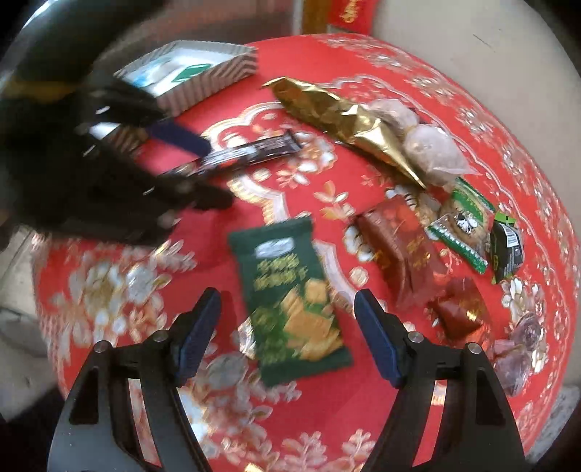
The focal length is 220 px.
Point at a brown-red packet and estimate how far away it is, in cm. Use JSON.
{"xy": [414, 271], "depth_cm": 12.3}
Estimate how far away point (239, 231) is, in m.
0.14
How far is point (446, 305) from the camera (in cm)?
11.7
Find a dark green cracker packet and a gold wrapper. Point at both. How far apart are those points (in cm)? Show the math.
Dark green cracker packet: at (297, 333), depth: about 11.5 cm
Gold wrapper: at (336, 115), depth: about 16.6 cm
Offset across the image: about 16.0 cm
Depth offset = 16.6 - 11.5 = 5.1 cm
Total distance = sqrt(offset across the image^2 + depth offset^2) = sqrt(16.0^2 + 5.1^2) = 16.8 cm
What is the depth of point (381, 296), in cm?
13.2
